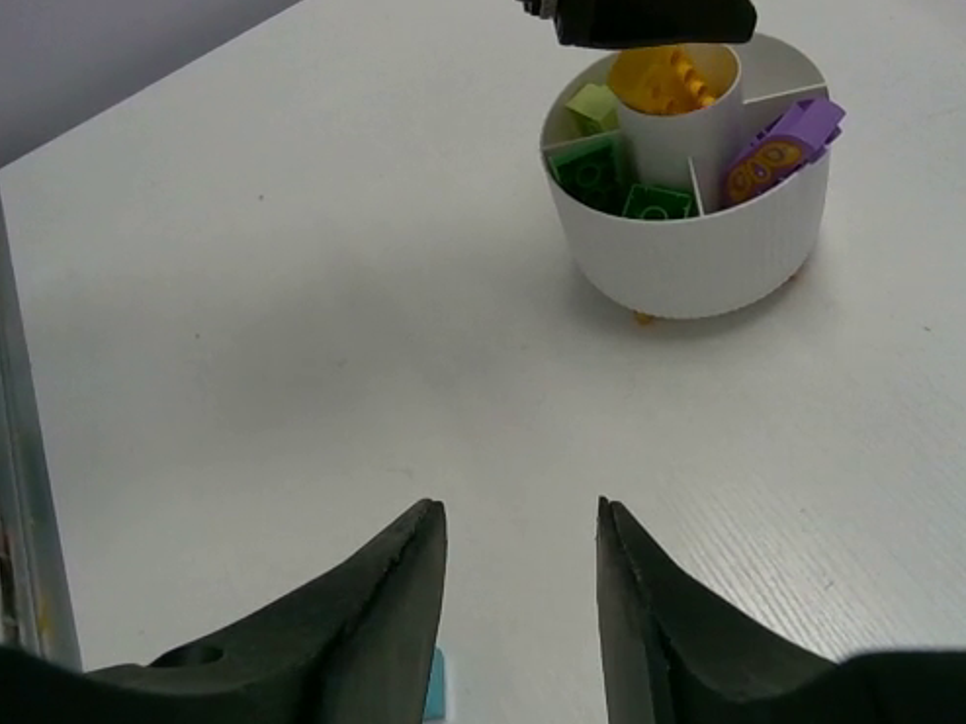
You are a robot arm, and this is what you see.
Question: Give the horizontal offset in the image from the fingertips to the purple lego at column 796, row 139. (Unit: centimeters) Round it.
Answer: 11 to the right

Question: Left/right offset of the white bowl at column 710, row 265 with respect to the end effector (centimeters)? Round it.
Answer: 8 to the right

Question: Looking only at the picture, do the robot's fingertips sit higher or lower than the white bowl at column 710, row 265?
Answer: lower

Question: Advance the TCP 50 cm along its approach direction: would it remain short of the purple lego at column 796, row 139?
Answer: no

